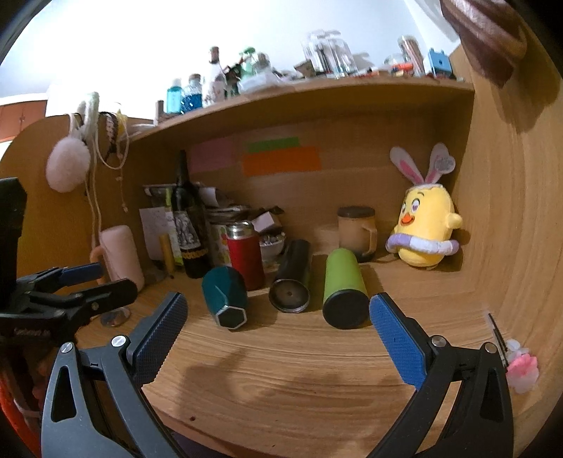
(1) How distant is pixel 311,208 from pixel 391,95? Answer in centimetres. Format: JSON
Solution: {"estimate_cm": 34.2}
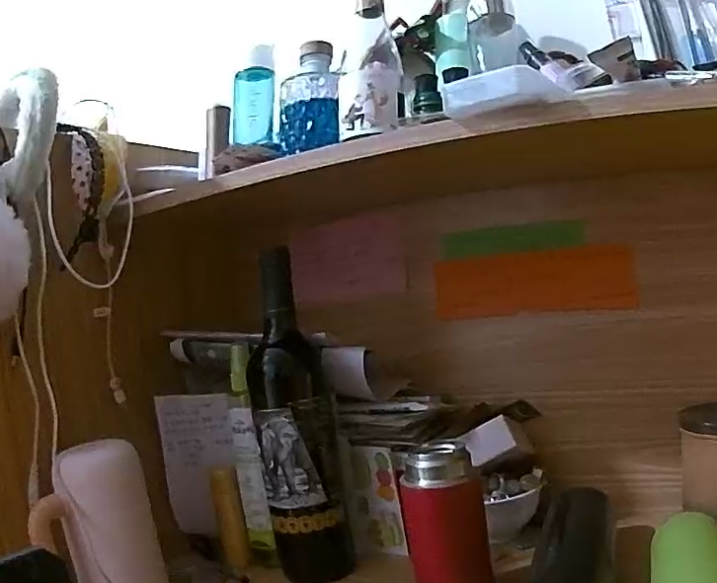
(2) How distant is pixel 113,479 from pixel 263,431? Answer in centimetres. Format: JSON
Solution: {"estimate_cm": 13.7}
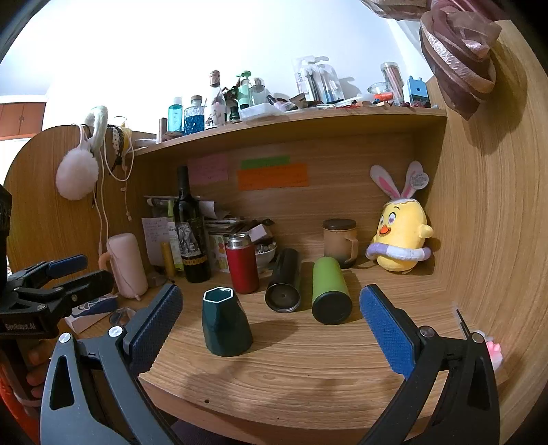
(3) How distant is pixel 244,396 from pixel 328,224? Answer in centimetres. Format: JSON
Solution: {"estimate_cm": 42.9}
